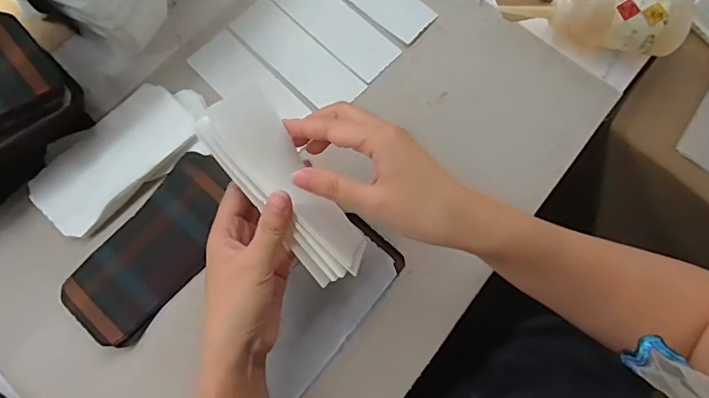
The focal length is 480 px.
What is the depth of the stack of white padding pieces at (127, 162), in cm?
44.0
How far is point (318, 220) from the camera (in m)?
0.337
